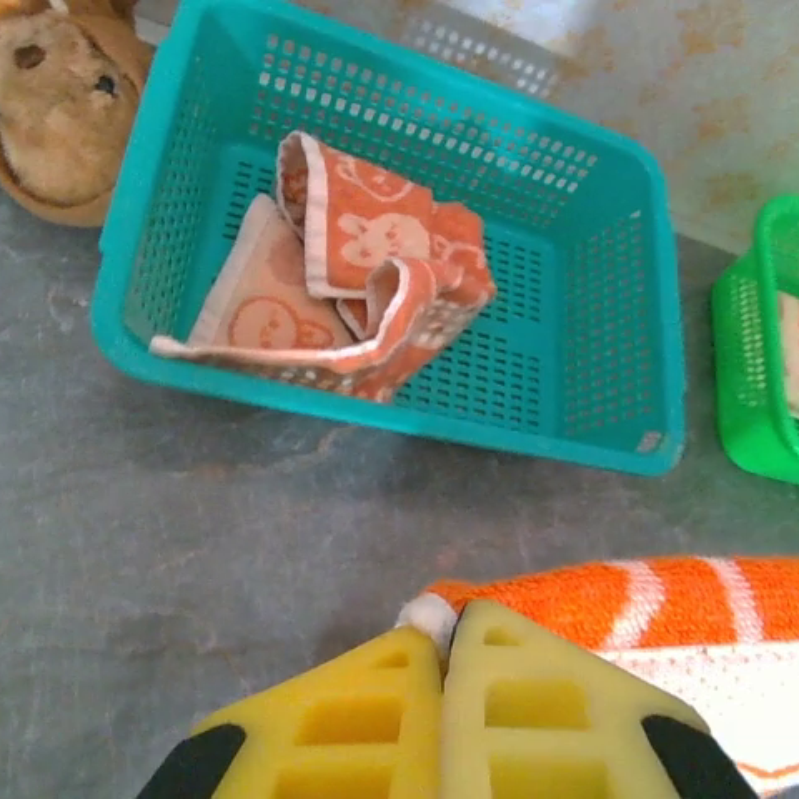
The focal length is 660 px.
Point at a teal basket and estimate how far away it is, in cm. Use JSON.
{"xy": [568, 370], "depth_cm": 51.6}
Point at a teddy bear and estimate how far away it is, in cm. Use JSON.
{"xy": [39, 79], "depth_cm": 34.1}
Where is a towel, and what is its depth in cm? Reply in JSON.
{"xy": [390, 267], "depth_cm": 38.0}
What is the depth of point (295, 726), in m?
0.067
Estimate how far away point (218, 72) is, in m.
0.411
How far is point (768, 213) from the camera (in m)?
0.550
